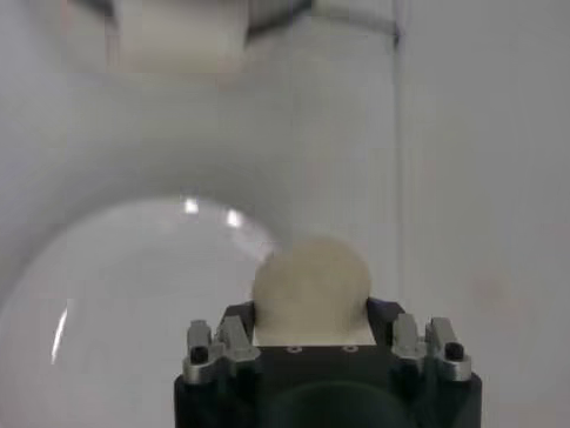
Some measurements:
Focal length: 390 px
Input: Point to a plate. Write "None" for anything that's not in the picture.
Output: (115, 315)
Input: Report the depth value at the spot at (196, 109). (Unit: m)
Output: 0.452 m.
